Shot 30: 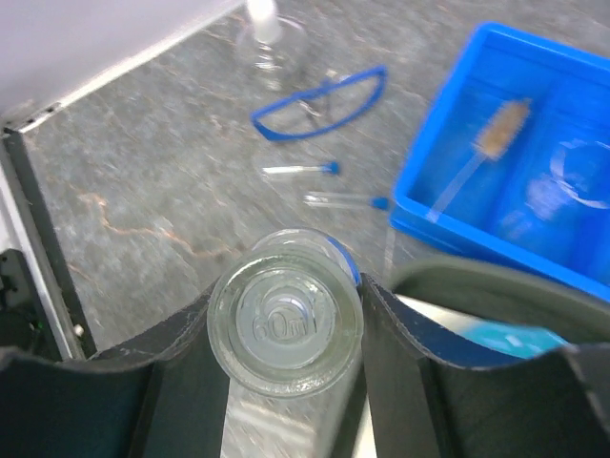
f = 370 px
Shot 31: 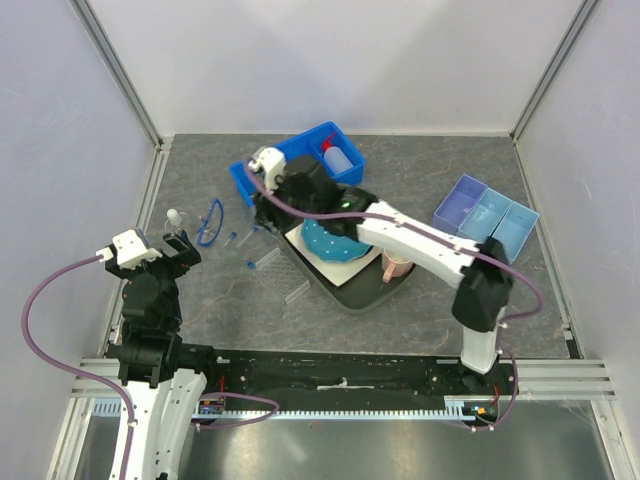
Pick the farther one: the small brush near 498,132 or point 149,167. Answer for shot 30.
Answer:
point 149,167
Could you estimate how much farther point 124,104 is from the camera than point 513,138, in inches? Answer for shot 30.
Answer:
3.2
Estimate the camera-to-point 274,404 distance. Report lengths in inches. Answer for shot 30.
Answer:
13.7
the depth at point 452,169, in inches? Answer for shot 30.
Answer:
15.4
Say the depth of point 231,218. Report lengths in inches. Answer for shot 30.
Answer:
16.2
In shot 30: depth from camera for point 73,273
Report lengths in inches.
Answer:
16.4
